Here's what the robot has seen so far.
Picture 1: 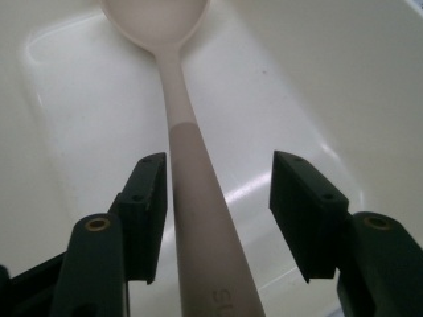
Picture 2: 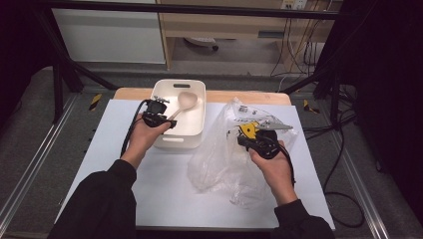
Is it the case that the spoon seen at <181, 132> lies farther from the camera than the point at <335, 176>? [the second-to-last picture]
no
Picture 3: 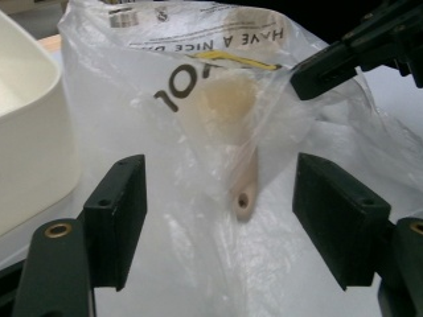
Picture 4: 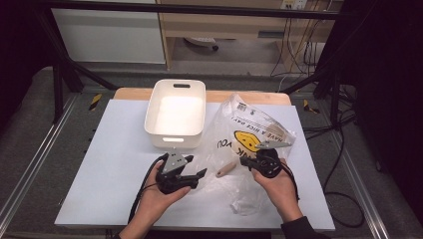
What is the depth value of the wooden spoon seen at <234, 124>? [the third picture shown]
10.7 in
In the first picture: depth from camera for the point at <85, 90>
8.3 in
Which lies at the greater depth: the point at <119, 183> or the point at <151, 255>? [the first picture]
the point at <119, 183>
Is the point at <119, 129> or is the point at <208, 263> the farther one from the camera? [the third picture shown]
the point at <119, 129>
